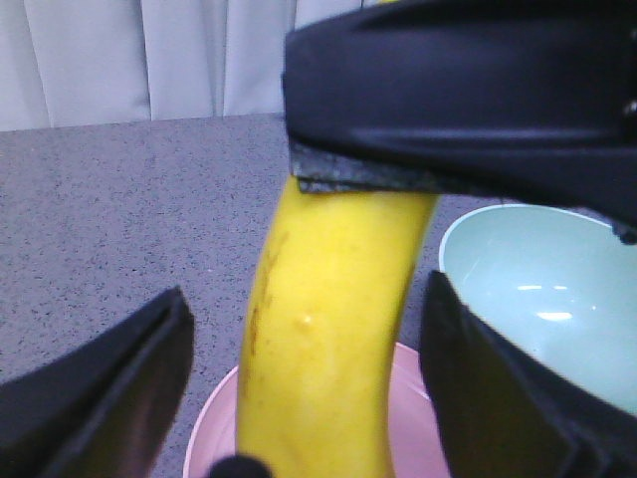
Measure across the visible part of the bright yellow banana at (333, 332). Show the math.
True size ≈ 3.3 cm
Edges: (246, 319), (393, 342)
Size in the image = √((393 − 246)² + (342 − 319)²) = 149 px
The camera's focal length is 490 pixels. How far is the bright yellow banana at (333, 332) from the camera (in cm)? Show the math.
Distance from the camera = focal length × true size / size in the image = 490 × 3.3 / 149 = 10.9 cm
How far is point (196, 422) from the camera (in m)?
0.32
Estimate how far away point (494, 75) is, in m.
0.09
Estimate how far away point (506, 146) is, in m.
0.09
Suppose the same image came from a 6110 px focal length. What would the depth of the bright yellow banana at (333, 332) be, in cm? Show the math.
Distance from the camera = focal length × true size / size in the image = 6110 × 3.3 / 149 = 135.3 cm
